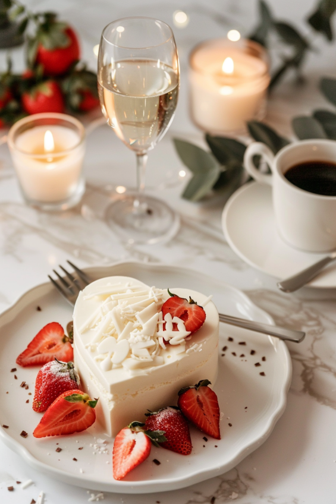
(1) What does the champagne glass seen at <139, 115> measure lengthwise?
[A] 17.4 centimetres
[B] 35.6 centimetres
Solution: A
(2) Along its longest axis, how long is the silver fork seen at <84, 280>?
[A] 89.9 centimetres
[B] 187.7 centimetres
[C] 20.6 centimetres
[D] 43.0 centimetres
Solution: C
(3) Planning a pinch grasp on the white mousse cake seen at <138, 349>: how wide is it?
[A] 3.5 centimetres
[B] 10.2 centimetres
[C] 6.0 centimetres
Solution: B
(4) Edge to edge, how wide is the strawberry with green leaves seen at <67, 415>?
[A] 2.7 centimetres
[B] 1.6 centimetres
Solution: A
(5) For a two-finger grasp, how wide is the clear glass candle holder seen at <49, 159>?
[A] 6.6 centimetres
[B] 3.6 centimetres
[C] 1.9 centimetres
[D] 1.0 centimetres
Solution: A
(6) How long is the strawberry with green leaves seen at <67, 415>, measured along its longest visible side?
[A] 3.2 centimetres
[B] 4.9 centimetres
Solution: B
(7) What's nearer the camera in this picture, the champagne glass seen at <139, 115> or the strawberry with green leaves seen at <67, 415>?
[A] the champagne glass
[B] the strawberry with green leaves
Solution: B
